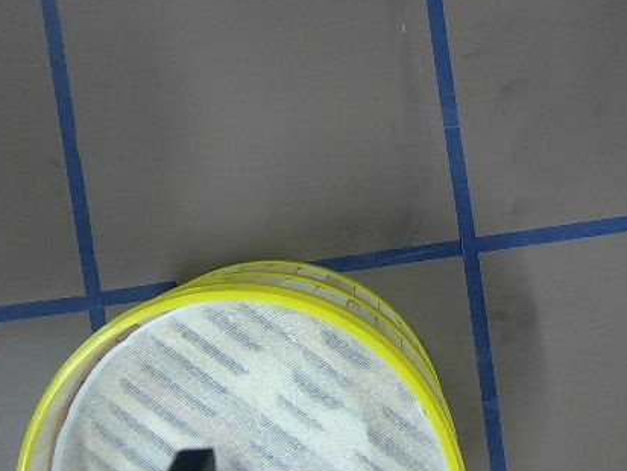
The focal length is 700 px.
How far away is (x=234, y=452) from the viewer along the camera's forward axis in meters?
0.384

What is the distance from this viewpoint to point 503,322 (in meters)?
0.447

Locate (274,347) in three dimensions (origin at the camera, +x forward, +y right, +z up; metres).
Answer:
(0.376, -0.020, -0.058)

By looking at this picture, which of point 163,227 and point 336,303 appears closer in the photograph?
point 336,303

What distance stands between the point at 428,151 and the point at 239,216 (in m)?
0.129

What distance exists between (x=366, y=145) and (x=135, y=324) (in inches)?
6.92

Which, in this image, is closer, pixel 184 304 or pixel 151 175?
pixel 184 304

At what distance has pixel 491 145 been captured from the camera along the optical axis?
1.433ft

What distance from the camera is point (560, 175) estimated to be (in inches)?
17.07

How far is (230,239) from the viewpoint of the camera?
461 mm

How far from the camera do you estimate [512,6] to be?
0.426 meters

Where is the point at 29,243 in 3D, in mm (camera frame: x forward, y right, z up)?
(475, -183, -5)

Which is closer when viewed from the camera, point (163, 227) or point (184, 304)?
point (184, 304)

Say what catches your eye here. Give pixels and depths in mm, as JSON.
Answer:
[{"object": "steamer", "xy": [242, 430], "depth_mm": 382}]

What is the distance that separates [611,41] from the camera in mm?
421

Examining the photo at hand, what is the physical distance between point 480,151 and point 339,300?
13.9cm

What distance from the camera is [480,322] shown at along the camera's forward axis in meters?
0.449

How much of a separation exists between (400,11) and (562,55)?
0.107m
